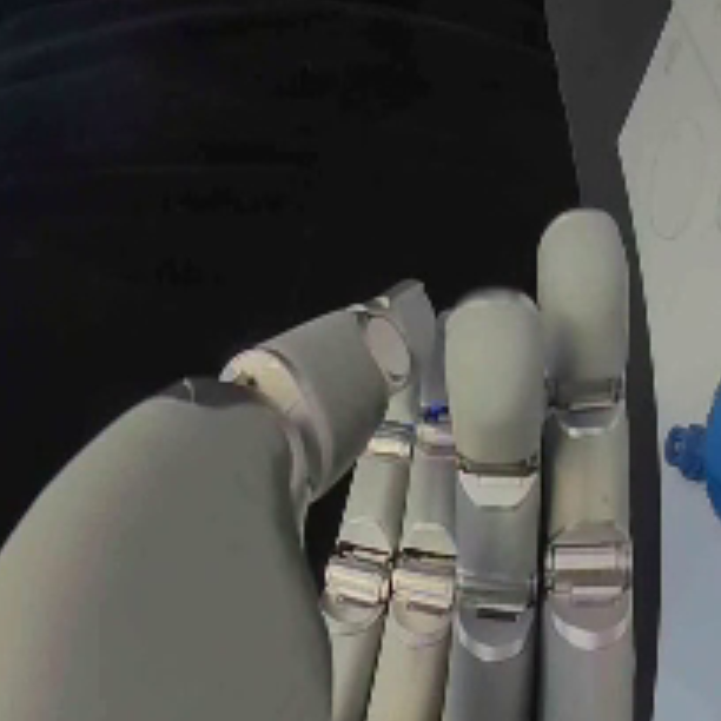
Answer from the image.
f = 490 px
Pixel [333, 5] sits 97 cm from the camera.
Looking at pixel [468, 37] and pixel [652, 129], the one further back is pixel [468, 37].
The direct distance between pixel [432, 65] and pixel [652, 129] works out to 66 cm.
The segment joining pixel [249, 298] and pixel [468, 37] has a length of 64 cm.
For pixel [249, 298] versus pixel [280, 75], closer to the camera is pixel [249, 298].
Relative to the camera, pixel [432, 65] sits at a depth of 87 cm.
